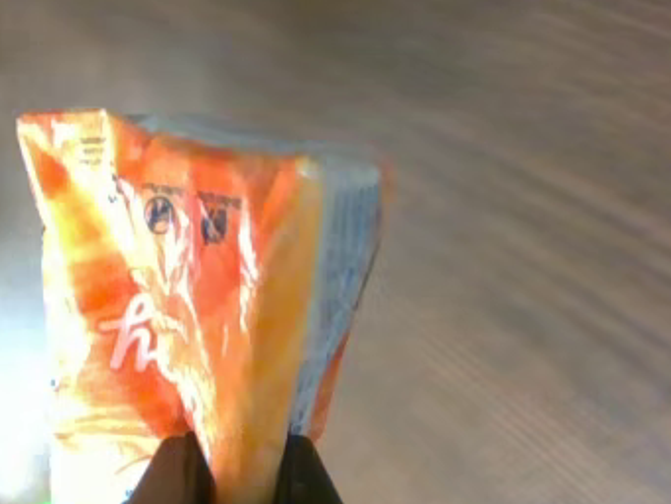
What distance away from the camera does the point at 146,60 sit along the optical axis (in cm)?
21.7

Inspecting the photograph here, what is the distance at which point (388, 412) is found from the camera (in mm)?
187

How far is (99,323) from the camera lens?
99mm

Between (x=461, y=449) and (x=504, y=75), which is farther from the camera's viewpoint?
(x=461, y=449)

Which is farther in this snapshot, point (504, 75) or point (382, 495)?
point (382, 495)

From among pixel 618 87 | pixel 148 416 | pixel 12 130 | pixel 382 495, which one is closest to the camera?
pixel 148 416

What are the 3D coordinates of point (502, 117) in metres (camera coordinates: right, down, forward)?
(0.038, -0.031, 0.155)

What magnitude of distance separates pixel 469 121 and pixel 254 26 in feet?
0.237

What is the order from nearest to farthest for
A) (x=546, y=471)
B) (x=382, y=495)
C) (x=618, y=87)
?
(x=618, y=87) < (x=546, y=471) < (x=382, y=495)

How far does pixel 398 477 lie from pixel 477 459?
26 millimetres

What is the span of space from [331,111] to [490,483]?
0.350 ft

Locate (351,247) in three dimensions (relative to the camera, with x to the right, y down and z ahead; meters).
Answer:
(0.002, -0.001, 0.091)

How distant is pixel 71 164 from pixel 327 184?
4.0 centimetres

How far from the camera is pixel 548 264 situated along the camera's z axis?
0.512ft

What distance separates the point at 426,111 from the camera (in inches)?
6.50

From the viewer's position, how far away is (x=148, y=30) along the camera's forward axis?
0.214 m

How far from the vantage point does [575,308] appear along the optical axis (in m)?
0.155

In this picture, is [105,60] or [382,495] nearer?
[382,495]

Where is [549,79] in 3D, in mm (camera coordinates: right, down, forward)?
(46, -38, 149)

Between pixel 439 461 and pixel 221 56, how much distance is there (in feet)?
0.445

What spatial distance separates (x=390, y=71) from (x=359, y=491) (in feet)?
0.402

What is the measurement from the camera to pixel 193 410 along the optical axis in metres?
0.085

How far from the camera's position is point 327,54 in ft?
0.581
